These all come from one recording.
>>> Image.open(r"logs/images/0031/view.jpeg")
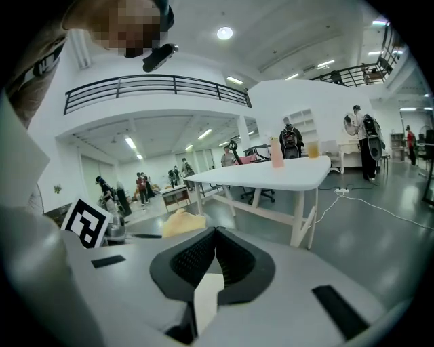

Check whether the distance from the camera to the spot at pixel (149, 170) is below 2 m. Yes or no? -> no
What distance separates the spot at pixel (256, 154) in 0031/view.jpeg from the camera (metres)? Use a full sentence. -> The camera sees the spot at pixel (256, 154) in 0031/view.jpeg at a depth of 2.25 m.
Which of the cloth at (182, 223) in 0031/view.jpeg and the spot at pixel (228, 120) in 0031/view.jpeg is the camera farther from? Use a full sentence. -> Seen from the camera, of the cloth at (182, 223) in 0031/view.jpeg and the spot at pixel (228, 120) in 0031/view.jpeg the further one is the spot at pixel (228, 120) in 0031/view.jpeg.
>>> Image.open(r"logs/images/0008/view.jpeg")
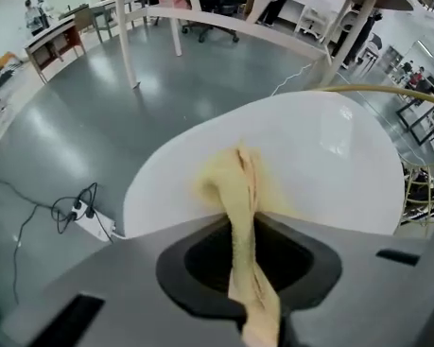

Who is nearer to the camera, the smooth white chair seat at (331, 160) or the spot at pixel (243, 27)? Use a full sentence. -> Of the smooth white chair seat at (331, 160) and the spot at pixel (243, 27), the one in front from the camera's view is the smooth white chair seat at (331, 160).
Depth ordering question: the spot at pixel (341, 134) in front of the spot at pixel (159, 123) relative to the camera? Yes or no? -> yes
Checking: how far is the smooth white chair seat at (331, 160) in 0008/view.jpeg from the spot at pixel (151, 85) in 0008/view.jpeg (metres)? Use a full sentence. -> The smooth white chair seat at (331, 160) in 0008/view.jpeg and the spot at pixel (151, 85) in 0008/view.jpeg sit about 1.03 m from each other.
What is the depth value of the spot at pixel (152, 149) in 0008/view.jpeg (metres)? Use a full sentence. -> The spot at pixel (152, 149) in 0008/view.jpeg sits 0.65 m from the camera.
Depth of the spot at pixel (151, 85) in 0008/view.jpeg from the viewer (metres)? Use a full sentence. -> The camera is separated from the spot at pixel (151, 85) in 0008/view.jpeg by 0.80 m.
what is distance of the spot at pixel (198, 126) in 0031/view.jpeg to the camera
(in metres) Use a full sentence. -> The estimated depth of the spot at pixel (198, 126) in 0031/view.jpeg from the camera is 3.87 m.
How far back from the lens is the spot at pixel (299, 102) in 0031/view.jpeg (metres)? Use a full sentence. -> The spot at pixel (299, 102) in 0031/view.jpeg appears at a camera distance of 2.19 m.
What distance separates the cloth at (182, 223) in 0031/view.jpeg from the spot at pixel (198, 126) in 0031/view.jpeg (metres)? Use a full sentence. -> The estimated distance from the spot at pixel (198, 126) in 0031/view.jpeg to the cloth at (182, 223) in 0031/view.jpeg is 4.31 m.
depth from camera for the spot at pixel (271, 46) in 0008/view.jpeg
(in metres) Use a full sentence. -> The spot at pixel (271, 46) in 0008/view.jpeg lies at roughly 1.15 m from the camera.
